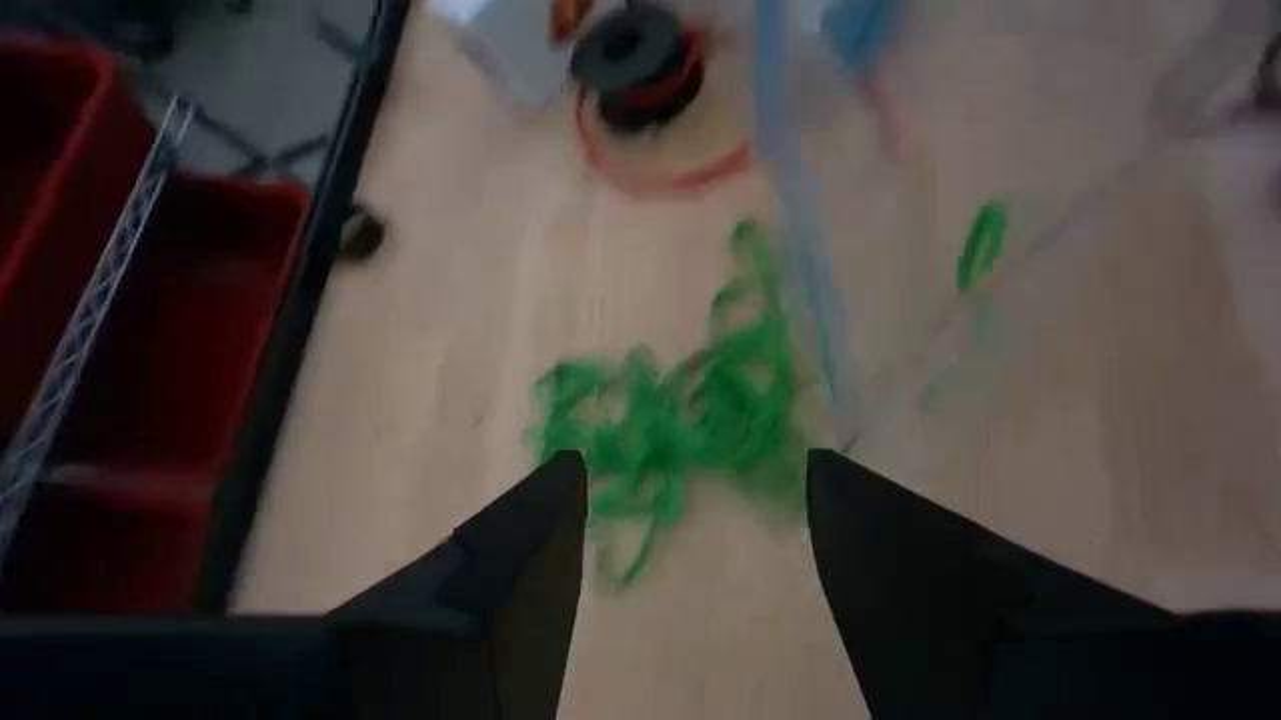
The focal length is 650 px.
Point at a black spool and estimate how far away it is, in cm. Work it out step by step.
Position in the image: (633, 61)
Edges: (597, 94), (688, 36)
Size in pixels = sqrt((688 - 597)^2 + (94 - 36)^2) = 108 px
Actual size: about 5.4 cm
Depth = focal length * actual size / size in pixels = 650 * 5.4 / 108 = 32.5 cm
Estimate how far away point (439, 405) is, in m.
0.352
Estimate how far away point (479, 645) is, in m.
0.056
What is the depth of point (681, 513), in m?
0.265
